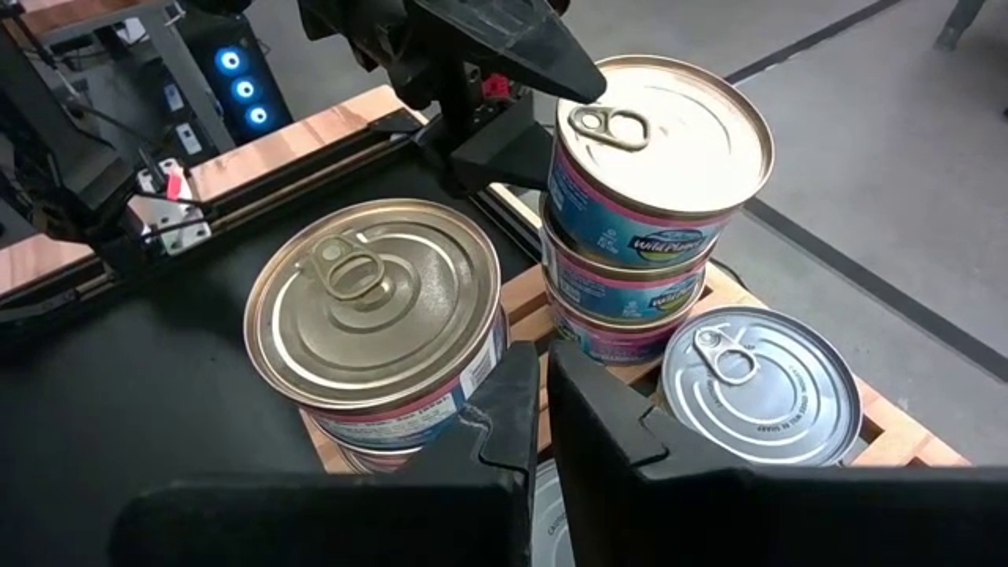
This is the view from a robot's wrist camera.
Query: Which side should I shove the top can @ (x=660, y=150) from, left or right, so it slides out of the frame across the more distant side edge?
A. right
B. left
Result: A.
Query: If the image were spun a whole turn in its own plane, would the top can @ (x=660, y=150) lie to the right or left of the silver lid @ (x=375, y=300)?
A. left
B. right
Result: B.
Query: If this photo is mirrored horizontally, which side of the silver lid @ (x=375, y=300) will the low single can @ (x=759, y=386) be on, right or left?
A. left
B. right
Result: A.
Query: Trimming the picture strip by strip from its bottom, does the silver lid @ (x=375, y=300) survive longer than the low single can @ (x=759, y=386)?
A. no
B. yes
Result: B.
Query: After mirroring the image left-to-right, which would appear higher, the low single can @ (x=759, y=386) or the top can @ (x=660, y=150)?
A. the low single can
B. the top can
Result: B.
